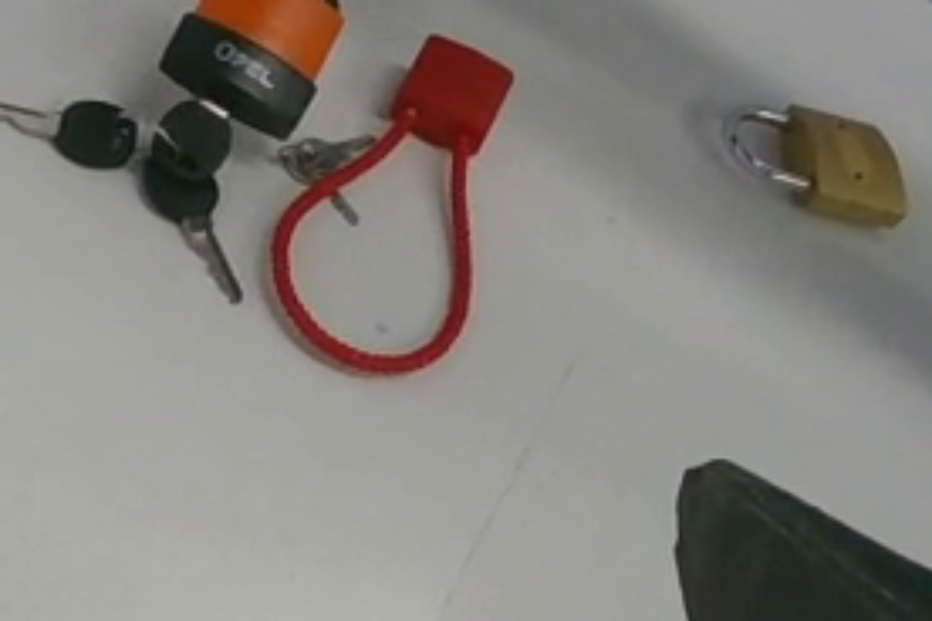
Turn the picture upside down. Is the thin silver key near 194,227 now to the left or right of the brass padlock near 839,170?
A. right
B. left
A

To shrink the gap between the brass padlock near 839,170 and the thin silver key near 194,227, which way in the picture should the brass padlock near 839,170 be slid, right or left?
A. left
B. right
A

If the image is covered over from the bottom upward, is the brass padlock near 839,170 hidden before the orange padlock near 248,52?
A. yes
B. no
A

